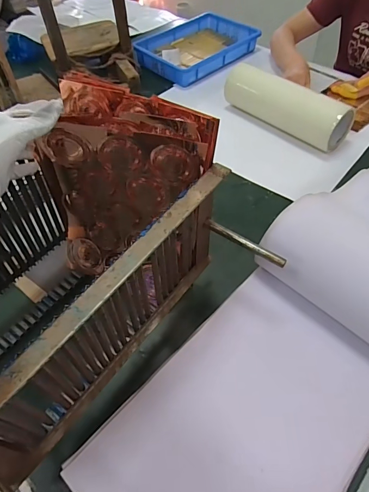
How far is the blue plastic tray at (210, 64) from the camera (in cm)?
111.8
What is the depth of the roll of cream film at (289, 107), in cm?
83.5
